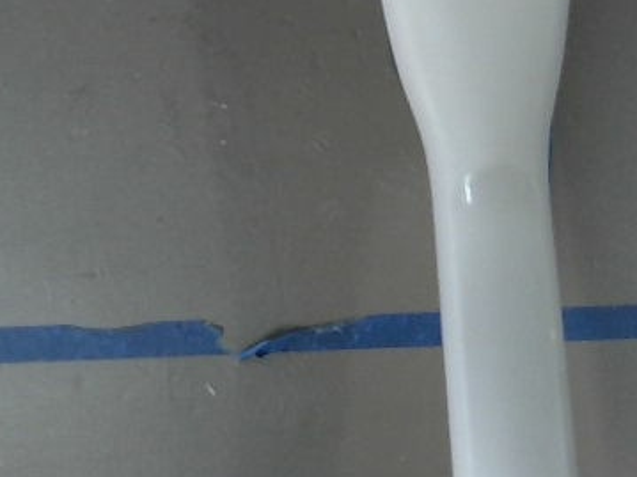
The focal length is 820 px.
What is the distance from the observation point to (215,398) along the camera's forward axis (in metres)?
0.230

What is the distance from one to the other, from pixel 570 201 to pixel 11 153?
0.143 metres

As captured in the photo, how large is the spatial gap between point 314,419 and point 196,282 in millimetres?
50

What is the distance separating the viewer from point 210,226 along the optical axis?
0.218 meters

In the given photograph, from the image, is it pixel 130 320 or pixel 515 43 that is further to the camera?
pixel 130 320

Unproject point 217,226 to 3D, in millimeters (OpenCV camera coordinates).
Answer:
(-26, -3, 218)

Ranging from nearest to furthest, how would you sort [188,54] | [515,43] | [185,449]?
1. [515,43]
2. [188,54]
3. [185,449]

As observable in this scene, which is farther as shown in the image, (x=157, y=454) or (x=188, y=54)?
(x=157, y=454)

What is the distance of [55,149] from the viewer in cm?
21.6

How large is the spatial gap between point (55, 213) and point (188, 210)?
1.32 inches

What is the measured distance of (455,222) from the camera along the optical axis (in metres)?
0.156

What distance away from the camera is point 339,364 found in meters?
0.226

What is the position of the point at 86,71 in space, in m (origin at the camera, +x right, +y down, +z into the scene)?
(-0.057, -0.041, 0.210)

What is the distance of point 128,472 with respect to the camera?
9.32 inches

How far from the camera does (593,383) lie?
22.4 centimetres

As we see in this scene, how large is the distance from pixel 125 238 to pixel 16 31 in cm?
5.7

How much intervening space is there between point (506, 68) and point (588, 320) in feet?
0.315

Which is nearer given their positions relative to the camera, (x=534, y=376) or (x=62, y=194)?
(x=534, y=376)

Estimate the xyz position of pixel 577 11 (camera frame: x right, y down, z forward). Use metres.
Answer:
(0.065, -0.057, 0.199)

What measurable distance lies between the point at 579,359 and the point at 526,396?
8.1cm

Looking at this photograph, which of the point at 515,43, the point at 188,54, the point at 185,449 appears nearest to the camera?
the point at 515,43

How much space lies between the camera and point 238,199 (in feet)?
0.710

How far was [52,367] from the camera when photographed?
9.06 inches
